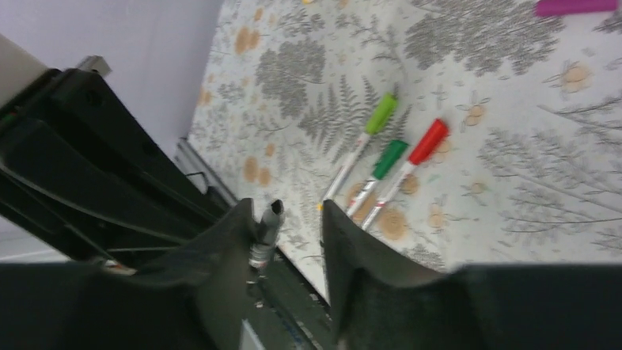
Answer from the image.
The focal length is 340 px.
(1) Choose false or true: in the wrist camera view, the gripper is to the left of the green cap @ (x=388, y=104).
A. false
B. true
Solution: B
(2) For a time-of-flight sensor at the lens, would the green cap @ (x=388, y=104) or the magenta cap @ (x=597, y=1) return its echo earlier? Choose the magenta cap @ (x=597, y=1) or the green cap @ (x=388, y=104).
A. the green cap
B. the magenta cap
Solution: B
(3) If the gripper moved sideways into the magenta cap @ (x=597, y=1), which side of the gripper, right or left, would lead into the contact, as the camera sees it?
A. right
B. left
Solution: A
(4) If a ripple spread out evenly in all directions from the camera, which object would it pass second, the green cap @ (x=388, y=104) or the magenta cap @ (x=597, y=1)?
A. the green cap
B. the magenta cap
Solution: A
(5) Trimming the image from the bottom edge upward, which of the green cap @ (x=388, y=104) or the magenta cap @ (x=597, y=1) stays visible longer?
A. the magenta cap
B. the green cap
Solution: A
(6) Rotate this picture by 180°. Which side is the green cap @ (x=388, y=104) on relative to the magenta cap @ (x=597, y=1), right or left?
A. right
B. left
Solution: A
